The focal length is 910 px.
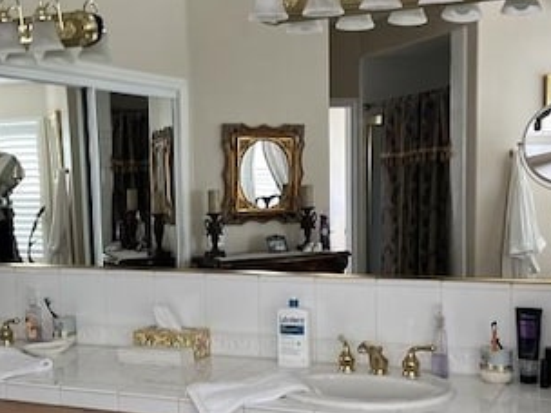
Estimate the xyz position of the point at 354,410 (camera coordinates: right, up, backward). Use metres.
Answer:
(0.19, -0.49, -2.16)

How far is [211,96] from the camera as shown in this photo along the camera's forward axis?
2.94 metres

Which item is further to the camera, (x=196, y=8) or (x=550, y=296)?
(x=196, y=8)

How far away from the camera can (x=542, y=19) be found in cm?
251

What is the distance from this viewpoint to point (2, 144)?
332 cm

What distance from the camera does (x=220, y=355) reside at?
291 centimetres

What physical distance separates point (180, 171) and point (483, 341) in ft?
3.66

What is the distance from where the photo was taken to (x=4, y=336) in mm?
3178

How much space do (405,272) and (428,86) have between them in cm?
54

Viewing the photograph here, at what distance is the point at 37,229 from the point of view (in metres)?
3.25

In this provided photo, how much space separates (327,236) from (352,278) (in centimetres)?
15

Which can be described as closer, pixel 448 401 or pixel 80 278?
pixel 448 401

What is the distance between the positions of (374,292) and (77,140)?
1191 mm

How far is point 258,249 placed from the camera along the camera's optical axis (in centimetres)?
286

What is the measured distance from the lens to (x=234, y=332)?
2907 millimetres

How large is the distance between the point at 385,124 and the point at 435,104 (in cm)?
16

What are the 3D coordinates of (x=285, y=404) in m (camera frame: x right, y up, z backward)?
(0.03, -0.50, -2.25)

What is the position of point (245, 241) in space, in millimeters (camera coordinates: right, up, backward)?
(-96, -114, -2886)

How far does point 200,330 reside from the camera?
290 cm

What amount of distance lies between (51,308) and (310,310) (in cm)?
101
